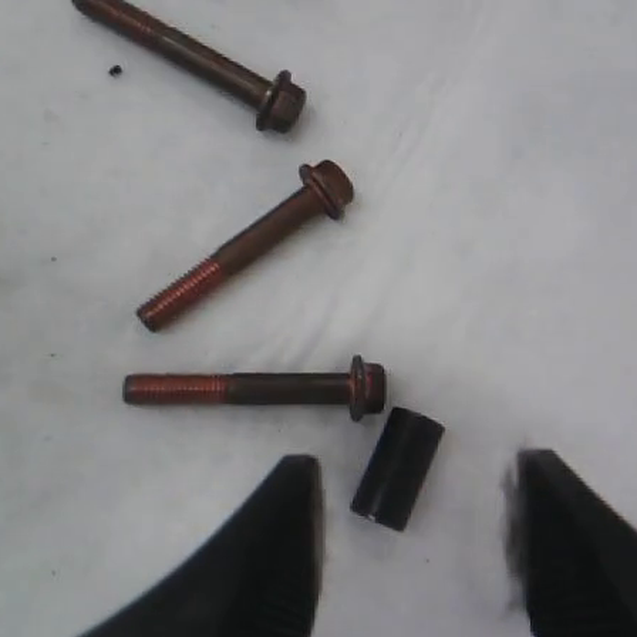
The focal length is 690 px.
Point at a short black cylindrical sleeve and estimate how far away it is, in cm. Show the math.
Location: (397, 467)
Edges: (375, 521), (421, 414)
Size in the image = sqrt((421 - 375)^2 + (521 - 414)^2) = 116 px
True size: about 3.4 cm
Depth = focal length * true size / size in the image = 690 * 3.4 / 116 = 20.2 cm
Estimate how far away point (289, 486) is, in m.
0.101
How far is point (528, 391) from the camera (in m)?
0.239
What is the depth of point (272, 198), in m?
0.225
